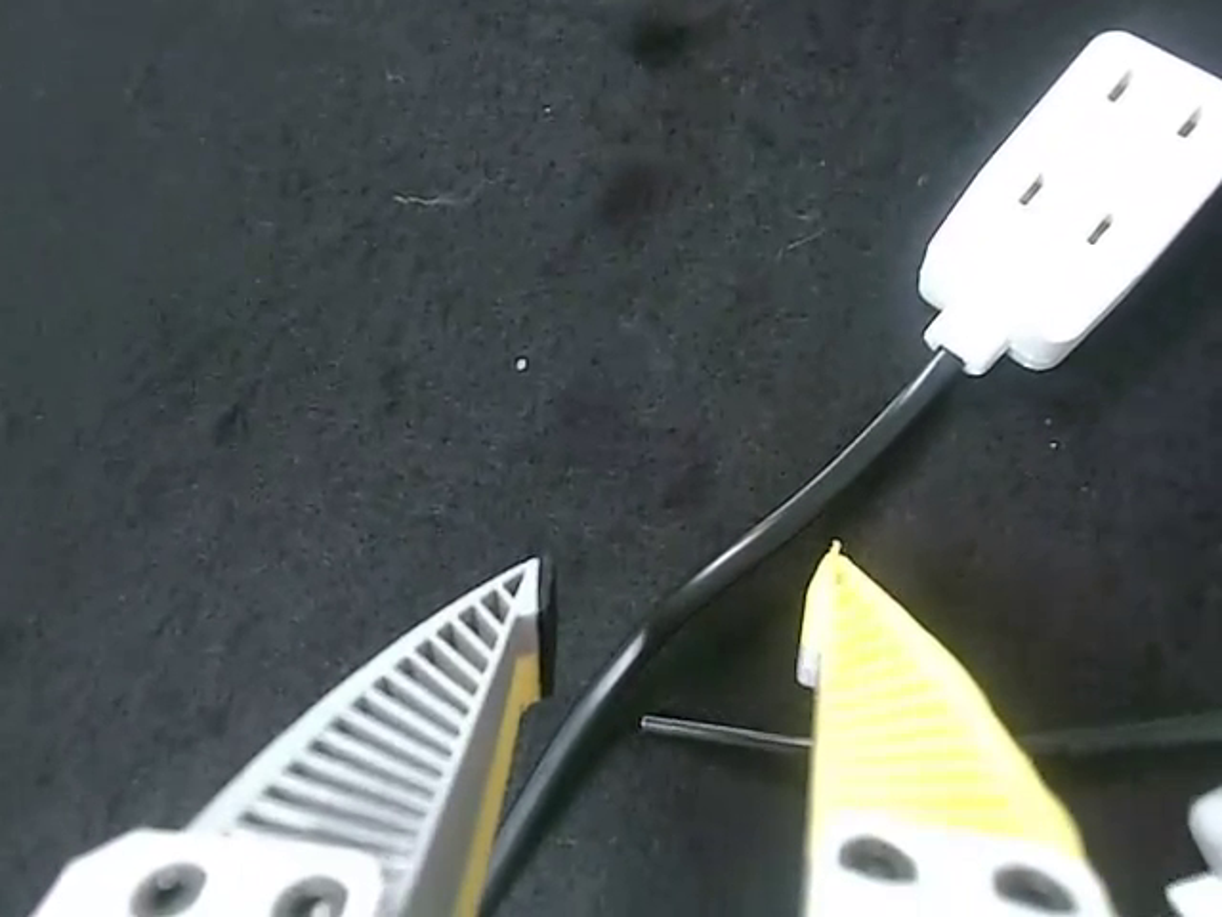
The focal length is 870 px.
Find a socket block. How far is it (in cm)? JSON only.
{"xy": [1068, 203], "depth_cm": 13.9}
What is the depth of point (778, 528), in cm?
15.5
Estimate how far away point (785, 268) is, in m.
0.17
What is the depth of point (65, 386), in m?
0.20
